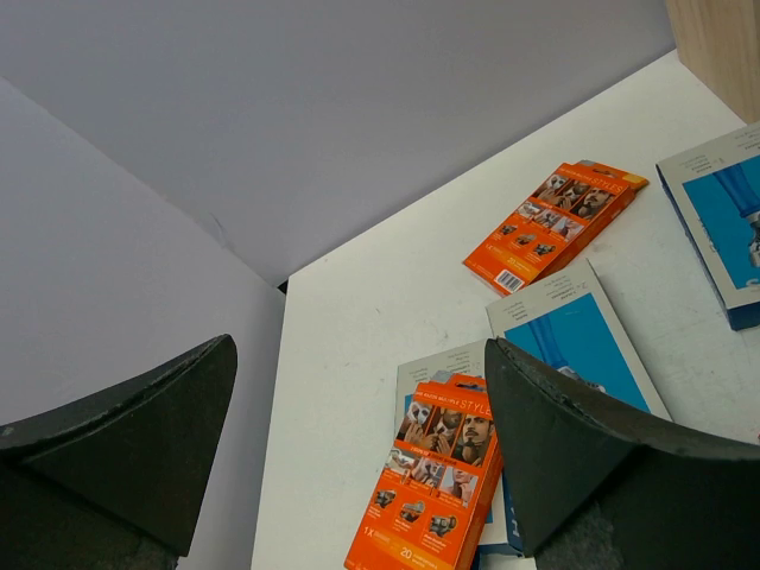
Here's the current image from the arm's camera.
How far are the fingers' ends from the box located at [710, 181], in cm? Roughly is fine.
Approximately 43 cm.

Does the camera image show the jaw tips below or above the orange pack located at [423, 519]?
Above.

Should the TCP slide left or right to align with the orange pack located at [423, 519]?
Right.

